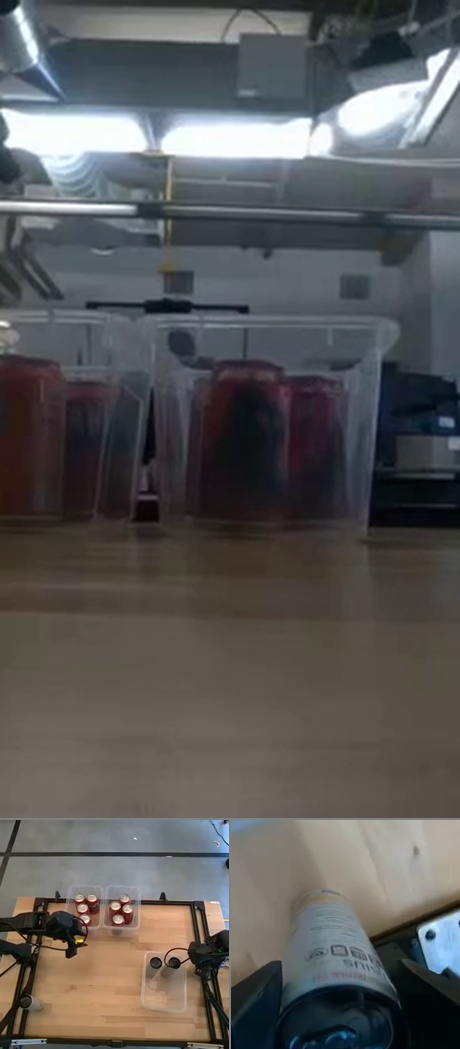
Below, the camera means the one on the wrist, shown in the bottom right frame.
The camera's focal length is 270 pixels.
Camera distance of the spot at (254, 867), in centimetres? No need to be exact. 22
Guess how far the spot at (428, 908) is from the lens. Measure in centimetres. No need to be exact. 25
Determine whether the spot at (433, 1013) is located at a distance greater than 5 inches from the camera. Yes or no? No
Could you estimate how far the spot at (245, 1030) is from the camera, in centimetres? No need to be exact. 6
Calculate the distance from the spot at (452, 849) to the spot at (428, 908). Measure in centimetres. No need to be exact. 5
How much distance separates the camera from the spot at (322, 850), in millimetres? 223
